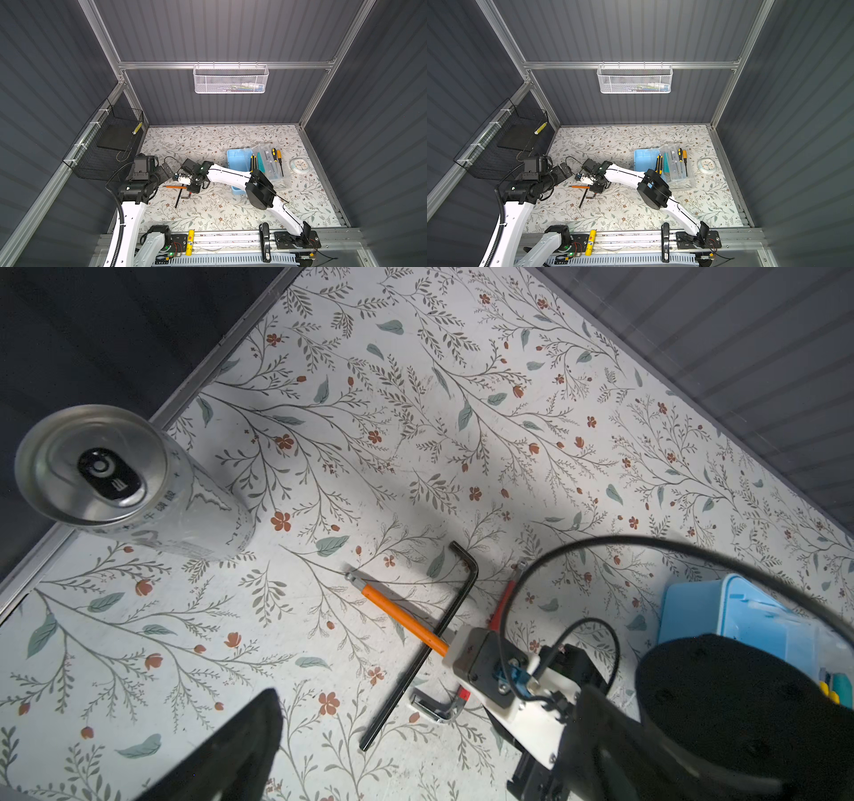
The sideways and vertical offset from the gripper's axis to the silver can at (115,480) is 14.0 centimeters left and 4.7 centimeters up.
Along the gripper's pointing direction, the silver can at (115,480) lies ahead of the fingertips by 7.2 centimeters.
